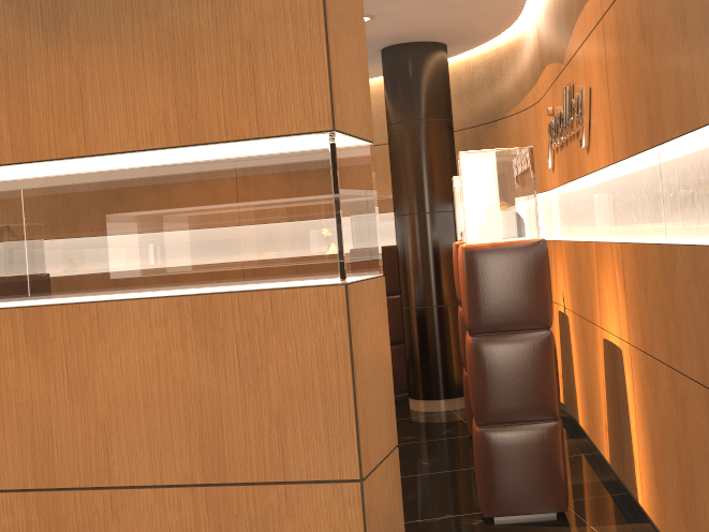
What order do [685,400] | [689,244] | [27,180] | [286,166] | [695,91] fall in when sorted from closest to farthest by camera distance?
[286,166] → [27,180] → [695,91] → [689,244] → [685,400]

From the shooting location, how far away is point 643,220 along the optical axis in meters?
4.19

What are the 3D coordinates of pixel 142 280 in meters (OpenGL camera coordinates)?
(-0.58, -0.04, -2.67)

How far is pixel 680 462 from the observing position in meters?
3.87

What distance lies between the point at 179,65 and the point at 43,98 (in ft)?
1.37

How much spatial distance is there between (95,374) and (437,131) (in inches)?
241

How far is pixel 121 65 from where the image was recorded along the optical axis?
265 cm

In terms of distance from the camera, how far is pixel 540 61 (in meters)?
7.43

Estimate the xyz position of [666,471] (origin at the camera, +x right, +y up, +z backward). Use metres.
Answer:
(1.37, -0.91, -4.15)

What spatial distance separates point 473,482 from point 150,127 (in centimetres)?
400

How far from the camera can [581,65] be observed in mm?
5449

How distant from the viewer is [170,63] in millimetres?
2615

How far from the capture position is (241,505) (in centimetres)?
261

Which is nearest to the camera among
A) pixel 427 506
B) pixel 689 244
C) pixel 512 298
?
pixel 689 244

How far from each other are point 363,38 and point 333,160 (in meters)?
0.53

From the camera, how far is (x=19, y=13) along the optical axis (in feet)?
8.96

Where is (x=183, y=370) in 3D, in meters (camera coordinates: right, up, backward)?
(-0.46, -0.28, -2.64)

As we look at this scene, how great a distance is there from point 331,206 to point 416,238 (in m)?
6.01

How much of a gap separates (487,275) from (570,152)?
1593mm

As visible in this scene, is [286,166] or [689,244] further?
[689,244]

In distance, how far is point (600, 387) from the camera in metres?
5.81

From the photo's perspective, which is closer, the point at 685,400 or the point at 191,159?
the point at 191,159

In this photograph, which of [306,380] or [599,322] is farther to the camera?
[599,322]
